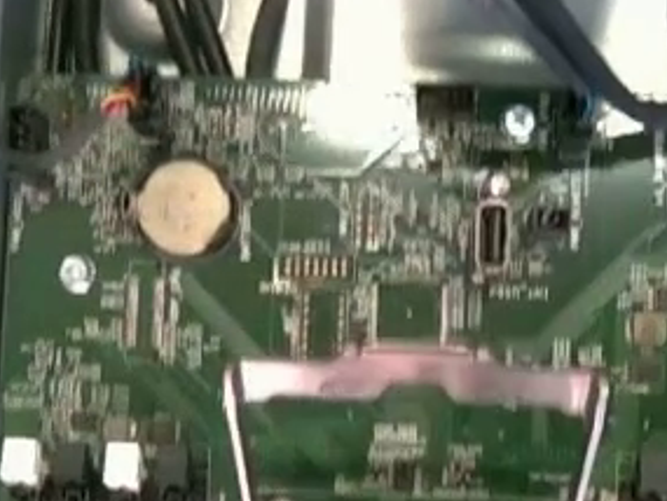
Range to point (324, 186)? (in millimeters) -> ~205 mm
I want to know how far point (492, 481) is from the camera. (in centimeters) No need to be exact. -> ~19 cm
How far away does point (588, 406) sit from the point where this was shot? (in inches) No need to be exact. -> ~6 in
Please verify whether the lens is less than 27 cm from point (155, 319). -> yep
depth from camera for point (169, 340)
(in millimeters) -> ~202 mm
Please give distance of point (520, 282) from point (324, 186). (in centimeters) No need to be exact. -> ~5 cm
